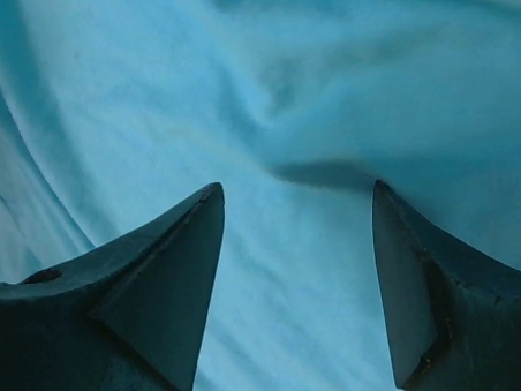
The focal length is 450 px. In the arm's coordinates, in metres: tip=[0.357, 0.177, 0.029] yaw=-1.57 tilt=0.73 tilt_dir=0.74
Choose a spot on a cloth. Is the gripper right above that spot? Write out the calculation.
Cloth: at (292, 34)
Where the gripper would land: (318, 179)
Gap right in the picture ≈ -0.008 m
Gap up in the picture ≈ 0.050 m
Picture right, in the arm's axes = (cos(yaw), sin(yaw)) = (cos(-1.57), sin(-1.57)) = (0.001, -1.000)
Picture up, in the arm's axes = (-sin(yaw), cos(yaw)) = (1.000, 0.001)
Move = gap right × picture right + gap up × picture up = -0.008 × (0.001, -1.000) + 0.050 × (1.000, 0.001) = (0.050, 0.008) m
Target = tip + move = (0.357, 0.177) + (0.050, 0.008) = (0.407, 0.185) m
Length of the move = √(0.050² + 0.008²) = 0.051 m
Lined up (within 0.02 m)? 0.051 ≥ 0.02, so no
